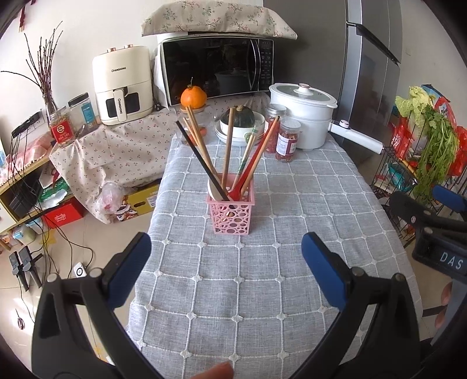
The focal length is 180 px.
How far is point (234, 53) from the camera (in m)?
0.54
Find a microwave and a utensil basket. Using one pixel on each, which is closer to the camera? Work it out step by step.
Microwave: at (224, 63), depth ≈ 55.6 cm
Utensil basket: at (231, 217), depth ≈ 30.9 cm
Comparison: 30.9 < 55.6
Answer: utensil basket
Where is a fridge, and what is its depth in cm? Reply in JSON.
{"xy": [346, 52], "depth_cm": 43.5}
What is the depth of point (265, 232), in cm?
34.4
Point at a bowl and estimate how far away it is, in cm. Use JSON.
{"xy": [239, 133], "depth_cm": 52.5}
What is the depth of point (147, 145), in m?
0.66
